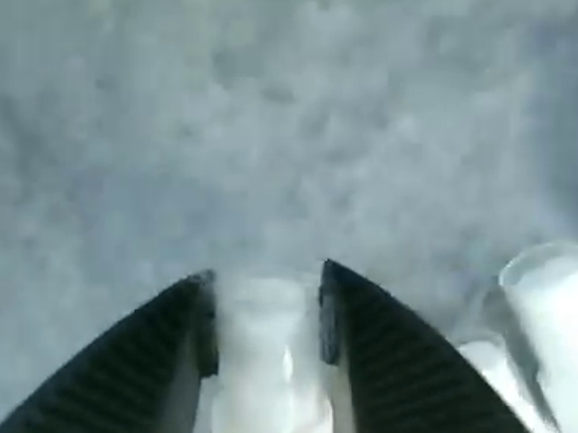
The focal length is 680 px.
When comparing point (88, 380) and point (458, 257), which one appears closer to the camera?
point (88, 380)

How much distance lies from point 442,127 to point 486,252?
0.097ft

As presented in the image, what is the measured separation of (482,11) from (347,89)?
29 millimetres

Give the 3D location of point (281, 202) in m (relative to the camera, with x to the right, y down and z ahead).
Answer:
(-0.002, -0.003, 0.147)

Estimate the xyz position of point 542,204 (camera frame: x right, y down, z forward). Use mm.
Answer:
(52, -3, 144)

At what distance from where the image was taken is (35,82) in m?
0.140

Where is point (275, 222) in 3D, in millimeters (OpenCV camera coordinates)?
(-3, 1, 149)

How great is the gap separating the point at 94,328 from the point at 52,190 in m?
0.035

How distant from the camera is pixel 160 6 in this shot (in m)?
0.133

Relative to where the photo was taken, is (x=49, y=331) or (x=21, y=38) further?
(x=49, y=331)

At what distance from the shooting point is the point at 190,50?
136 millimetres

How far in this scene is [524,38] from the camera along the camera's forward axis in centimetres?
13.2

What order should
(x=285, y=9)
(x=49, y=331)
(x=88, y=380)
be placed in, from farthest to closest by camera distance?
(x=49, y=331)
(x=285, y=9)
(x=88, y=380)

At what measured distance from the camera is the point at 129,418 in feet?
0.308

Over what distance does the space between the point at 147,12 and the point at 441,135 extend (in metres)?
0.064

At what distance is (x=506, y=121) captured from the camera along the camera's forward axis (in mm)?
138

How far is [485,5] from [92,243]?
97 mm

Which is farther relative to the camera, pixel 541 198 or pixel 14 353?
pixel 14 353

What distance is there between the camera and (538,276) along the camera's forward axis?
0.470ft

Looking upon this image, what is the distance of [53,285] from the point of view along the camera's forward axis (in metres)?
0.158

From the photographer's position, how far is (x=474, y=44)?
0.437ft

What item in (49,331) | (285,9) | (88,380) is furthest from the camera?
(49,331)

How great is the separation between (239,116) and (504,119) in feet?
0.175
